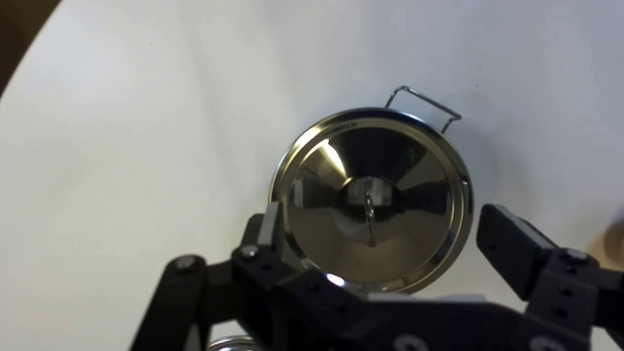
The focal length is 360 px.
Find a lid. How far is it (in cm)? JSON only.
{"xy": [371, 189], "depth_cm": 17.3}
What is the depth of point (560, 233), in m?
0.208
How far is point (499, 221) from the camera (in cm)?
14.4
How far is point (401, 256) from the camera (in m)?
0.179
